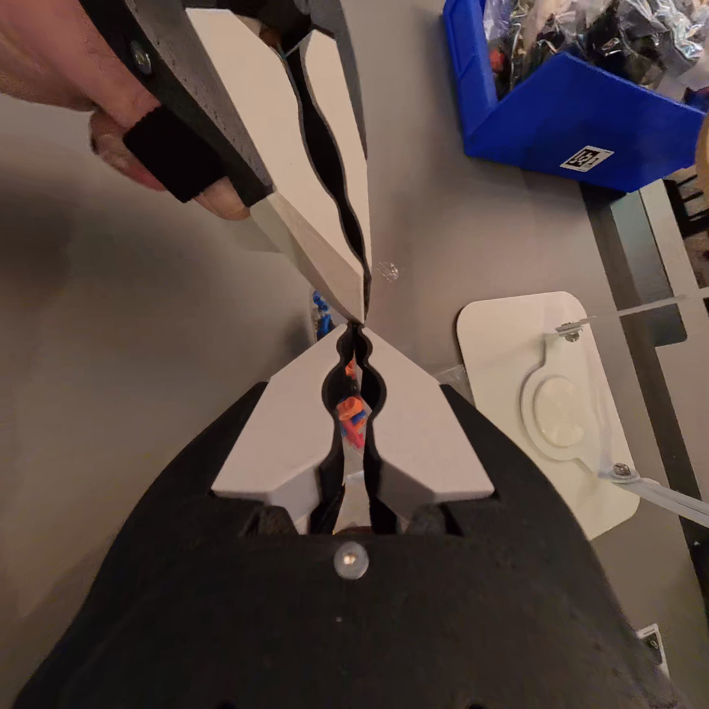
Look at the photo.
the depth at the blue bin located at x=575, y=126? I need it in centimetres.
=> 27.3 cm
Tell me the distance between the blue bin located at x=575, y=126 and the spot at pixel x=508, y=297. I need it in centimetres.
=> 16.2 cm
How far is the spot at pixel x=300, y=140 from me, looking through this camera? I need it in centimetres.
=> 9.4 cm
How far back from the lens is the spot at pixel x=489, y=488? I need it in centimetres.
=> 6.5 cm
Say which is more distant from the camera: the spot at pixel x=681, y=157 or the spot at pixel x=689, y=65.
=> the spot at pixel x=681, y=157
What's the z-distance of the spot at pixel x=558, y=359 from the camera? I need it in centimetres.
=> 28.5 cm
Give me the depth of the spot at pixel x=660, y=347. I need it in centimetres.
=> 35.2 cm
